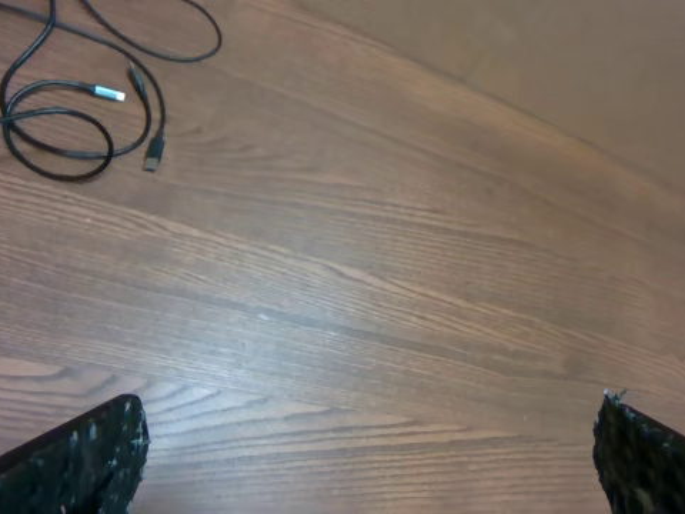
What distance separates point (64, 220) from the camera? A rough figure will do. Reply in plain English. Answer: 46 cm or so.
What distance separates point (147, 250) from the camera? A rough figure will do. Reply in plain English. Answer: 48 cm or so.
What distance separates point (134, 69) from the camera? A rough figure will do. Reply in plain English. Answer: 54 cm or so.
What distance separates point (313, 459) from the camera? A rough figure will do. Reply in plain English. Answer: 48 cm or so.
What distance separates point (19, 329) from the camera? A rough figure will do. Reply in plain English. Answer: 42 cm or so.
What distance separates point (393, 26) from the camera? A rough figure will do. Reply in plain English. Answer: 68 cm or so.
